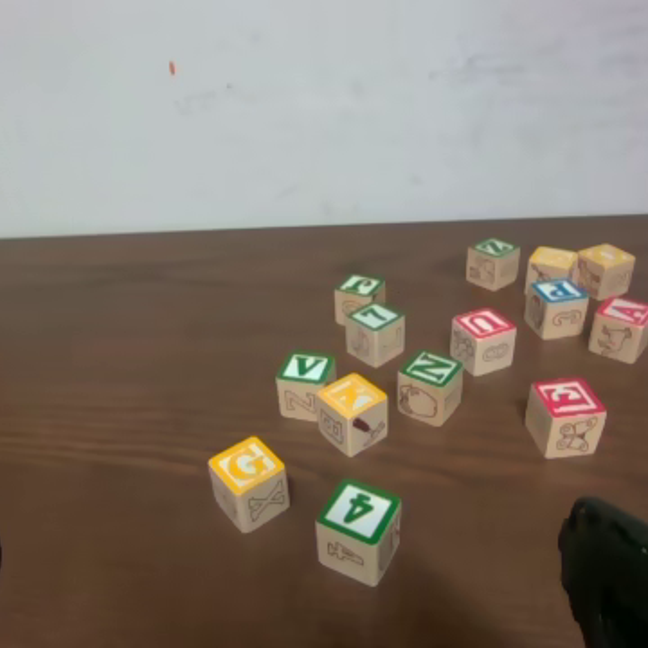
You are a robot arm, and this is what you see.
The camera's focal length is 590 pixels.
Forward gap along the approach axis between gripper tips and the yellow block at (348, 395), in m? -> 0.212
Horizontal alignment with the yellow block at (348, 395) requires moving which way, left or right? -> right
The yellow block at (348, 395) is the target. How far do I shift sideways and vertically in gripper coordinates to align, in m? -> 0.043 to the right, 0.111 down
